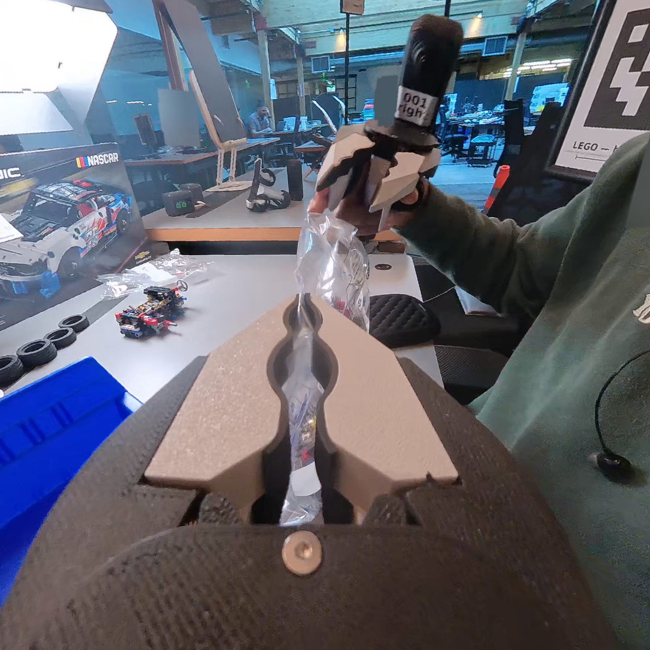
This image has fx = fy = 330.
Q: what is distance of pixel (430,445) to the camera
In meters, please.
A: About 0.073 meters.
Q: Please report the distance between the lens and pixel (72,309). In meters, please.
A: About 0.595 meters.
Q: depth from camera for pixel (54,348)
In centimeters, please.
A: About 47.0 centimeters.
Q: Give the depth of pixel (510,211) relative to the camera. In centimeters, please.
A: About 117.9 centimeters.
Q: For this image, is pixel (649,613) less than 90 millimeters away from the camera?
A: No.
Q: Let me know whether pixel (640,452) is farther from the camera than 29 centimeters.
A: No.
